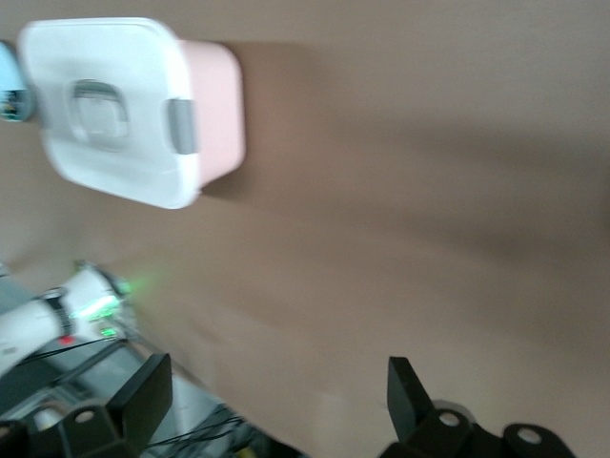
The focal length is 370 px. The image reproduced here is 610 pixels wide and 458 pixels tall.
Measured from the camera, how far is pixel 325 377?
710mm

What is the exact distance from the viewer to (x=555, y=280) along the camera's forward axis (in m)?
0.45

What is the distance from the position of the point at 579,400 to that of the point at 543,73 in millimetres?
417

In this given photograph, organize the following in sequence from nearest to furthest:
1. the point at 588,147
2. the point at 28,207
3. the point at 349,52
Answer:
1. the point at 588,147
2. the point at 349,52
3. the point at 28,207

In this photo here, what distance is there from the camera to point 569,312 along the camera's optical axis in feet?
1.48

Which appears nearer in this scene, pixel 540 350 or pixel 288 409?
pixel 540 350

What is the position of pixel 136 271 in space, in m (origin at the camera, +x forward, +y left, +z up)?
(0.910, 0.423, -0.101)

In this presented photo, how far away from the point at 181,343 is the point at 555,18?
939mm

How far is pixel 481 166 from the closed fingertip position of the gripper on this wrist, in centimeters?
37.9

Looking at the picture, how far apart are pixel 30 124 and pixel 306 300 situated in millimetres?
824

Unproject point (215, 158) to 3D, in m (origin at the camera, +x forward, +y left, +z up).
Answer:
(0.532, 0.132, 0.103)

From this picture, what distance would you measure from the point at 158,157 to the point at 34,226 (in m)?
0.88

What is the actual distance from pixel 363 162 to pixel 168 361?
0.41 m

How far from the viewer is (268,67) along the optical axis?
1.744 ft

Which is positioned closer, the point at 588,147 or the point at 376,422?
the point at 588,147

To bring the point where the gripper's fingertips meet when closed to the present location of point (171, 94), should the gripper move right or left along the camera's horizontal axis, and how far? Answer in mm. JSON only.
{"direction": "left", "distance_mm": 153}

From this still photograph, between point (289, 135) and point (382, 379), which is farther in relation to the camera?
point (382, 379)

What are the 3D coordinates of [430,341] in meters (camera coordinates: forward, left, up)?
(0.565, -0.189, -0.170)

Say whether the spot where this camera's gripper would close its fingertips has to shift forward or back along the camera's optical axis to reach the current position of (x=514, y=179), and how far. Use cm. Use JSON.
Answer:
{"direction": "forward", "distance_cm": 26.5}

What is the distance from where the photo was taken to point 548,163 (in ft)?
1.33

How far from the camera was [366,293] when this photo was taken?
0.59 meters

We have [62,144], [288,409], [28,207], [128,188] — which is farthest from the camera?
[28,207]

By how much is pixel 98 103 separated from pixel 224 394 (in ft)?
2.35

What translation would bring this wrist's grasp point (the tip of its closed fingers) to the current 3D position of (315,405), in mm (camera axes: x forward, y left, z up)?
(596, -27, -303)

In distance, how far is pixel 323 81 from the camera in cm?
49.9

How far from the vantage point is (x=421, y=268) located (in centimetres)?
52.8

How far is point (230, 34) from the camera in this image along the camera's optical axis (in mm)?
543
